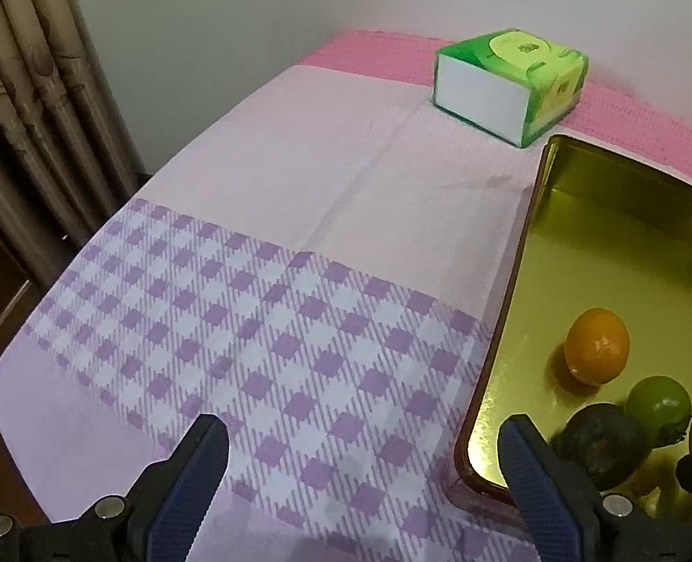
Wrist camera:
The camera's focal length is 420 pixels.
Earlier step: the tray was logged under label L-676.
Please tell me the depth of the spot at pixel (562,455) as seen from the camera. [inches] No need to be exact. 7
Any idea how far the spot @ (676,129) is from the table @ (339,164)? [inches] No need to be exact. 16
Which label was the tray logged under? Label L-676.
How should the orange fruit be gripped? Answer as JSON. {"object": "orange fruit", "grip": "around its sides", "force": "gentle"}
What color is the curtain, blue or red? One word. Brown
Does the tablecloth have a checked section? Yes, it does.
